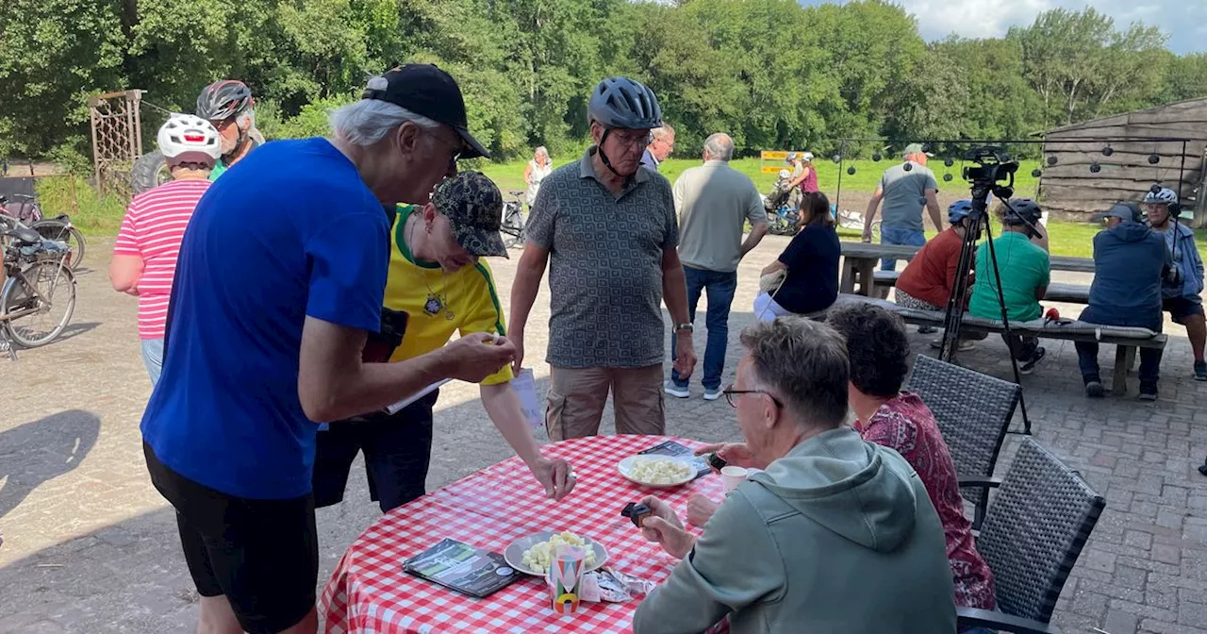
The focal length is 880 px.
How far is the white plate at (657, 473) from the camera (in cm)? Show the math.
Edge pixels: (618, 471), (697, 471)
Real size: about 24.6 cm
Size in the image = 697 - 618 = 79 px
Depth = focal length * real size / size in the image = 880 * 24.6 / 79 = 274.0 cm
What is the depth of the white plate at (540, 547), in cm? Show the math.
Edge pixels: (504, 559), (603, 545)
Real size: about 24.2 cm
Size in the image = sqrt((603 - 504)^2 + (559 - 545)^2) = 100 px
Depth = focal length * real size / size in the image = 880 * 24.2 / 100 = 213.0 cm
